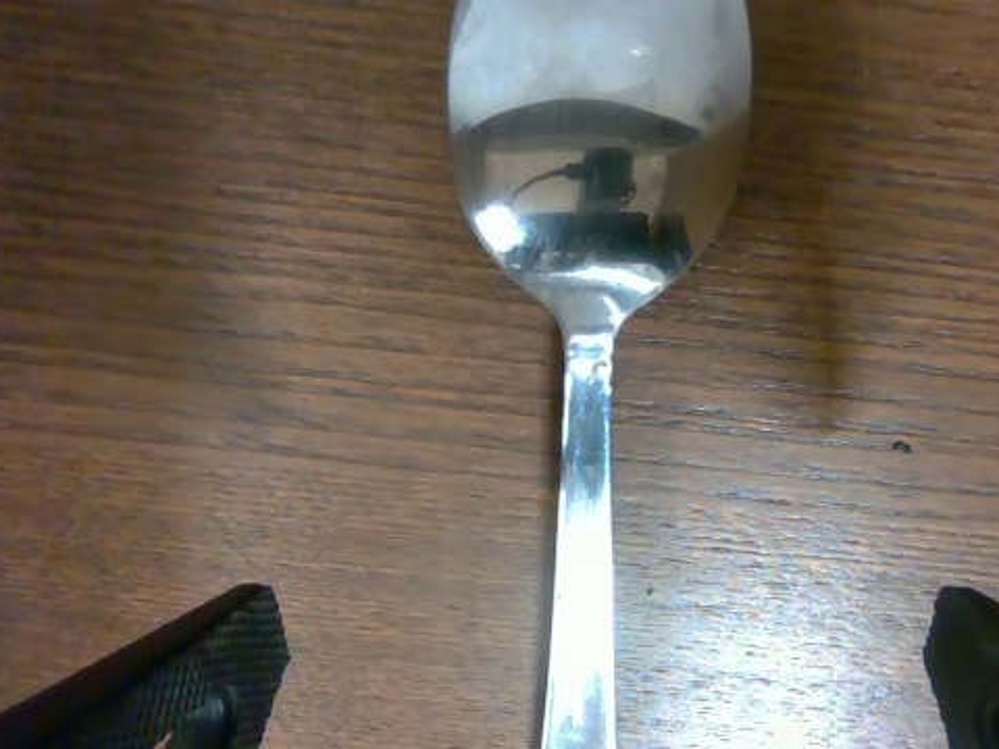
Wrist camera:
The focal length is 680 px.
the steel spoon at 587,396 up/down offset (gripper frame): 2 centimeters up
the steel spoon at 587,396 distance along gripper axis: 3 centimeters
